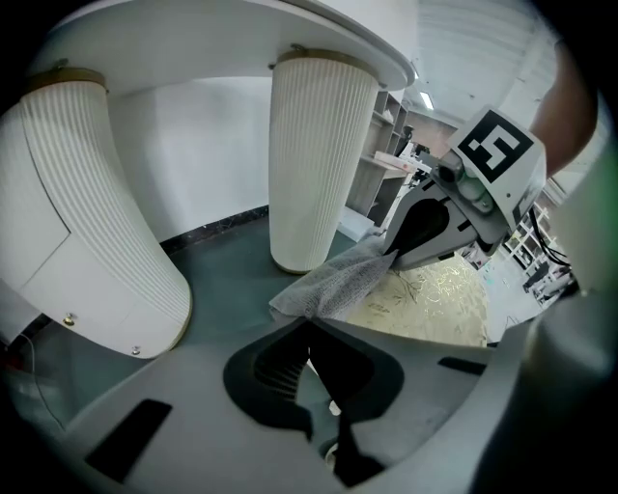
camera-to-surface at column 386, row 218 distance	1.57 meters.
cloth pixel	column 334, row 286
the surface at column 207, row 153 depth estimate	0.49 meters.
